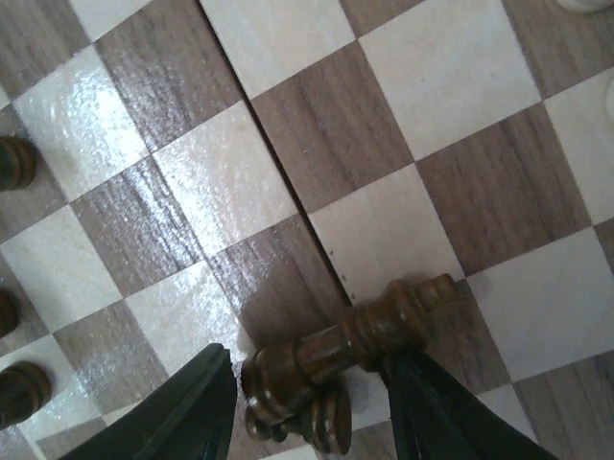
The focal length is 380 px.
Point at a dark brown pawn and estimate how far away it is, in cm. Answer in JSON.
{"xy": [24, 382], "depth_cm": 11.4}
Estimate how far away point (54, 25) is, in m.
0.094
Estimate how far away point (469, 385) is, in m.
0.096
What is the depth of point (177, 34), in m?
0.090
